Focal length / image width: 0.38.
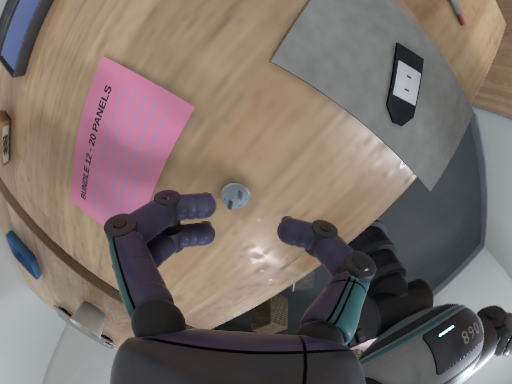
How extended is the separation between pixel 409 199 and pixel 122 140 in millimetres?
1529

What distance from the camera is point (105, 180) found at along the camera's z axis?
0.114m

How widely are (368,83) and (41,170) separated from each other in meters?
0.278

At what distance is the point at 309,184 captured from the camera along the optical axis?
120 millimetres

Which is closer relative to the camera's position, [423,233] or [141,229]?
[141,229]

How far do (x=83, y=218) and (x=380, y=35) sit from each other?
0.269 metres

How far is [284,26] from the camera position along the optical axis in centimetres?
7.6

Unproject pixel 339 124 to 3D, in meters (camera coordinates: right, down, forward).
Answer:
(0.048, -0.039, 0.102)

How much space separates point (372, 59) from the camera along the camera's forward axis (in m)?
0.080

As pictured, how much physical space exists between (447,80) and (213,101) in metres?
0.167

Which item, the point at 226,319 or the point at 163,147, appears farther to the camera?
the point at 226,319

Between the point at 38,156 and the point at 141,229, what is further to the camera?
the point at 38,156

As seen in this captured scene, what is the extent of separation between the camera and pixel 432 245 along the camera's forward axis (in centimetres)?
135.6

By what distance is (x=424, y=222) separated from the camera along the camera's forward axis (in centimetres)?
120.2

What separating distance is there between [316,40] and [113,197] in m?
0.167

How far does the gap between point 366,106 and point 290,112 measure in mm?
46

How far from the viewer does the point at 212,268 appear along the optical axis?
157 millimetres

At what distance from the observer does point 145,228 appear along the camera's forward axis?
0.056m

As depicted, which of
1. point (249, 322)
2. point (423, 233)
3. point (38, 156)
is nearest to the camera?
point (38, 156)

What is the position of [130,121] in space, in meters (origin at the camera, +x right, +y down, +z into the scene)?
(-0.075, -0.042, 0.096)

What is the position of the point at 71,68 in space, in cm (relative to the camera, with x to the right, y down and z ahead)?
(-13.0, -8.7, 7.4)

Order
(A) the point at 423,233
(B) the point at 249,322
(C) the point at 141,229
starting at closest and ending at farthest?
1. (C) the point at 141,229
2. (A) the point at 423,233
3. (B) the point at 249,322

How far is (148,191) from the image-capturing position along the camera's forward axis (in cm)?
11.9
